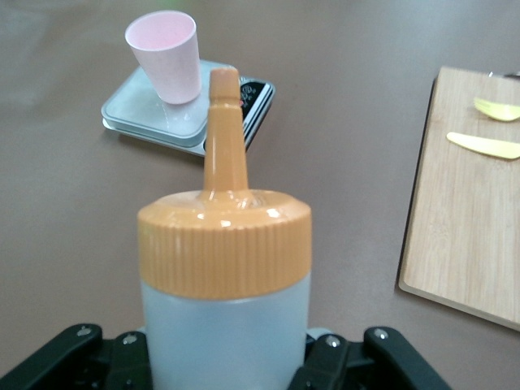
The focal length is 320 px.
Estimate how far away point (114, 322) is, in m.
0.299
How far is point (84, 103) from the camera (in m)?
0.471
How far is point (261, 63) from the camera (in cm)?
49.4
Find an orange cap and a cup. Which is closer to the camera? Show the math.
Orange cap: pixel (228, 240), depth: about 7.3 cm
Cup: pixel (161, 36), depth: about 35.8 cm
Comparison: 7.3 < 35.8
Closer to the camera: orange cap
